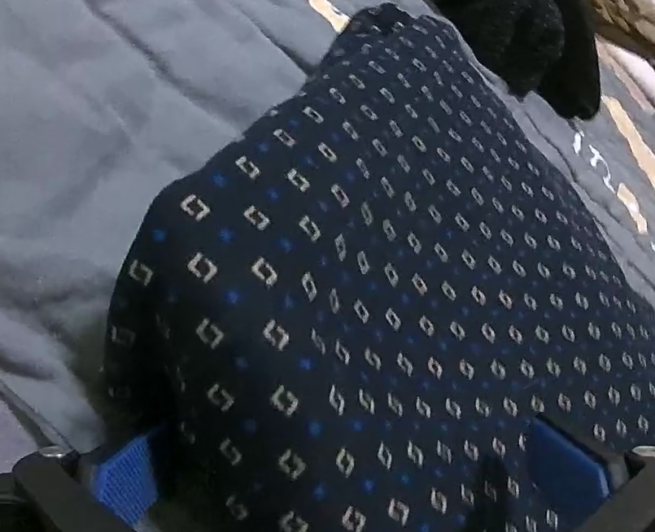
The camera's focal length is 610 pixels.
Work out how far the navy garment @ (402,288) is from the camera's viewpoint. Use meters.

0.15 meters

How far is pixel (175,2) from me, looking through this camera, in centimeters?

22 centimeters

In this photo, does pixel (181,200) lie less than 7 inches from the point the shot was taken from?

yes

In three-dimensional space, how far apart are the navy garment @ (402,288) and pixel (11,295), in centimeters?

10 centimeters

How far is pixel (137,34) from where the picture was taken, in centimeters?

20 centimeters

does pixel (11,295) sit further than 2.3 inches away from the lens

yes

